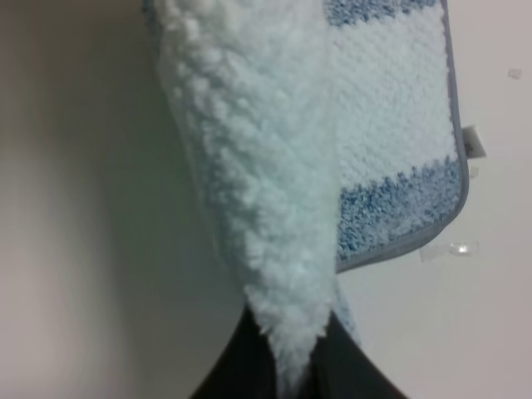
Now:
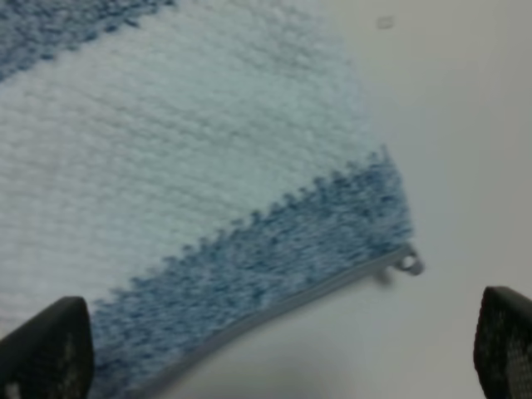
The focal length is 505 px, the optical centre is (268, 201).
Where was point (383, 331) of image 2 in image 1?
[432, 310]
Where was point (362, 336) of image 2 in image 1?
[416, 307]
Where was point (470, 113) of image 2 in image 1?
out of view
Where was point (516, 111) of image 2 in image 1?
out of view
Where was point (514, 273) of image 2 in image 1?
out of view
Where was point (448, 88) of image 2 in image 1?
out of view
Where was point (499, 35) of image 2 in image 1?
out of view
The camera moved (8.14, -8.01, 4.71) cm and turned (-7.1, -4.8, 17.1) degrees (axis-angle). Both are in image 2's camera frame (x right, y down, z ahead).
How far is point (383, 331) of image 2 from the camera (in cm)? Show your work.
Match in image 1: (432, 310)
Lens distortion: small
With the camera's turn undone = (432, 310) rotated by (7.1, 4.8, -17.1) degrees = (494, 189)
Shift in y = 189 - 331 = -142 px
Pixels from centre = 189 - 201 = -12 px
Depth = (focal length · move down - pixels from centre · move ahead) / shift = (505 · (-8.01) - (-12) · 4.71) / (-142) = (-4045.05 - (-56.52)) / (-142) = -3988.53 / (-142) = 28.1 cm
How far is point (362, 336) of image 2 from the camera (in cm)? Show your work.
Match in image 1: (416, 307)
Lens distortion: small
With the camera's turn undone = (416, 307) rotated by (7.1, 4.8, -17.1) degrees = (476, 191)
Shift in y = 191 - 336 = -145 px
Pixels from centre = 191 - 201 = -10 px
Depth = (focal length · move down - pixels from centre · move ahead) / shift = (505 · (-8.01) - (-10) · 4.71) / (-145) = (-4045.05 - (-47.1)) / (-145) = -3997.95 / (-145) = 27.6 cm
